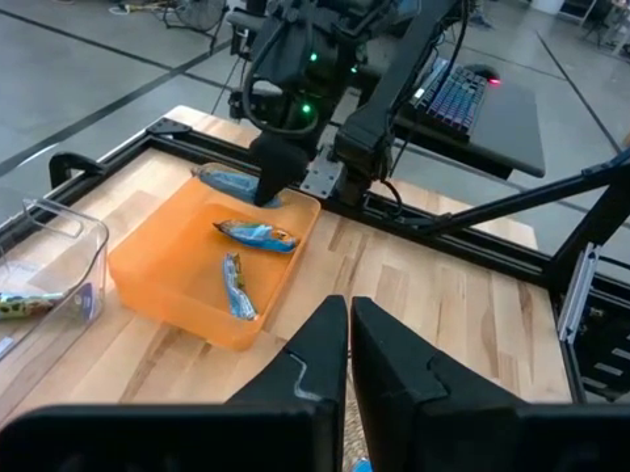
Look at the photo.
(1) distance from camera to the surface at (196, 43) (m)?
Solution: Its depth is about 3.519 metres.
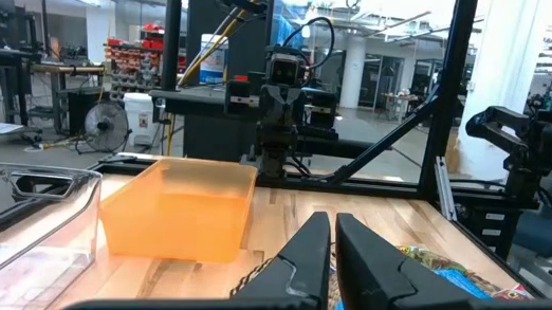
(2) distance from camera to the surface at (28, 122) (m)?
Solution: Its depth is about 3.519 metres.
